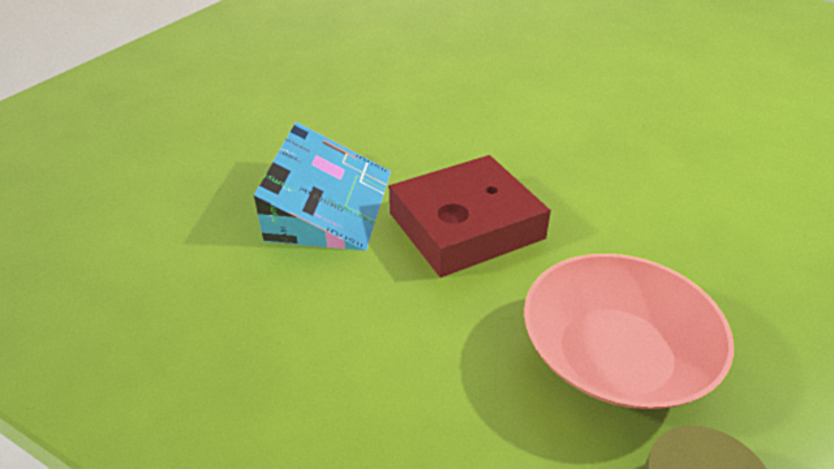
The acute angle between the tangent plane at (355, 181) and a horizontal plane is 28°.
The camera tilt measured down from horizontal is 40°.
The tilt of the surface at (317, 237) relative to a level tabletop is 90°.
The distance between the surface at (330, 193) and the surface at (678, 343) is 8 in.
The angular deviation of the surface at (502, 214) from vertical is 90°.
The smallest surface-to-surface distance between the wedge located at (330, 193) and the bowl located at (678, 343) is 4 in.
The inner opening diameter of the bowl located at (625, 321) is 3 in.
